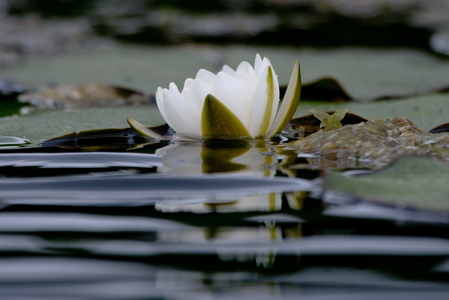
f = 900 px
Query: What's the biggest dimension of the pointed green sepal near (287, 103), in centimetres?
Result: My estimate is 4.5 centimeters.
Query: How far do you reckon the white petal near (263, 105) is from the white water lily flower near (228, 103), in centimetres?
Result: I get 1.9 centimeters.
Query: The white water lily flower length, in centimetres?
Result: I'd put the white water lily flower at 9.4 centimeters.
